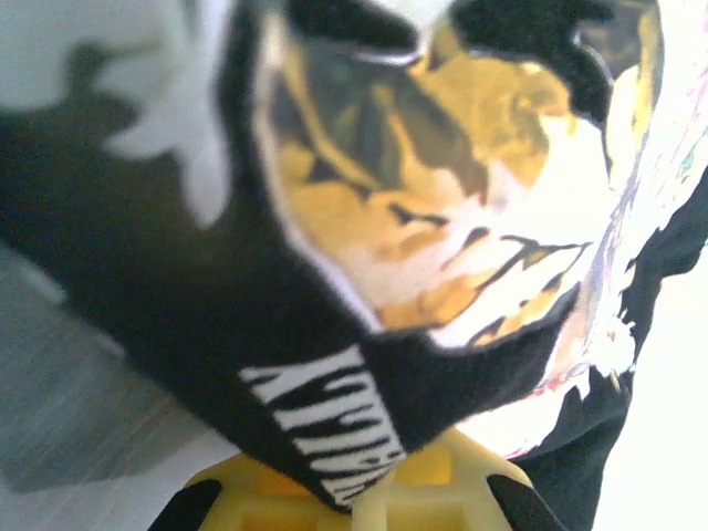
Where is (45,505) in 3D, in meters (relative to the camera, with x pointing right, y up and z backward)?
(-0.048, -0.038, -0.068)

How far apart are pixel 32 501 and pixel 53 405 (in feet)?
0.06

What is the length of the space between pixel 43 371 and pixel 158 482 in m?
0.04

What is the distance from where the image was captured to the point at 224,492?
0.07m

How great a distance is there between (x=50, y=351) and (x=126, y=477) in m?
0.03

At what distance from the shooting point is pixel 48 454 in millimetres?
65

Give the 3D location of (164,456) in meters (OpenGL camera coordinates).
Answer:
(-0.035, -0.036, -0.081)

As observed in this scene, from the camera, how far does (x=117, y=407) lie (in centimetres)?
7.1

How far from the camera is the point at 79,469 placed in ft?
0.23

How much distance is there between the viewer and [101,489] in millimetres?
74

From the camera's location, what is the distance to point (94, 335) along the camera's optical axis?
6.4cm

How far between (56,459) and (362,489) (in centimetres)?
4.7

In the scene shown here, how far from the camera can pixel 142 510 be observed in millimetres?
82

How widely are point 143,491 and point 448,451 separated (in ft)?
0.19

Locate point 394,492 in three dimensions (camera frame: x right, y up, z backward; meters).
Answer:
(0.007, -0.034, -0.065)

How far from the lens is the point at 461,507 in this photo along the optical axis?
65 mm

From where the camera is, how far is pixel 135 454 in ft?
0.25
